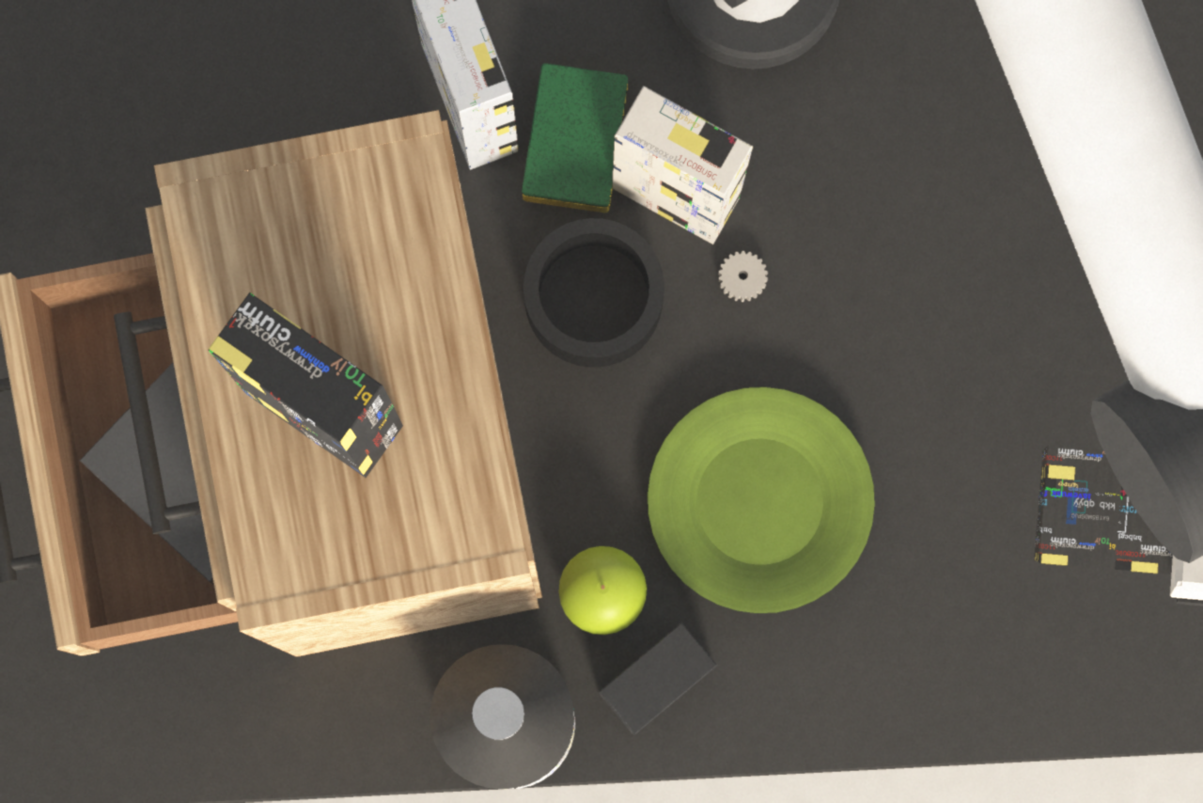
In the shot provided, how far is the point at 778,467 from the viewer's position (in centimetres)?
205.5

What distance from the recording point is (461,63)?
6.274 feet

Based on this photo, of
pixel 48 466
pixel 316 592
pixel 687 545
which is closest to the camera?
pixel 316 592

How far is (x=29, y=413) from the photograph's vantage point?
1.845m

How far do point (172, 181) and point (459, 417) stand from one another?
8.65 inches

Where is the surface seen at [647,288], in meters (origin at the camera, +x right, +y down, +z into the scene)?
(0.032, -0.079, 2.068)

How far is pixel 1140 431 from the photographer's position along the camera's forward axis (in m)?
1.452

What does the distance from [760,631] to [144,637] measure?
0.429 metres

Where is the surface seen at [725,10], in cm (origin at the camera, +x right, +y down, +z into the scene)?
(8.6, -27.3, 206.4)

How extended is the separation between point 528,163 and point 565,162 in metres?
0.026

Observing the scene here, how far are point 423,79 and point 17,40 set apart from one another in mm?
289

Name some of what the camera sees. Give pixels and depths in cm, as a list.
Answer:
- plate (760, 500): 205.2 cm

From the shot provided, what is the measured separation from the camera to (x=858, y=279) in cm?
207.6

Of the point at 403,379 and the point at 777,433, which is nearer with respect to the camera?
the point at 403,379

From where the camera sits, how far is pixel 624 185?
2.051 meters

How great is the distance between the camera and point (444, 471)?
67.65 inches

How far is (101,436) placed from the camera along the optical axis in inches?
76.13

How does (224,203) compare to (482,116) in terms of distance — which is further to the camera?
(482,116)
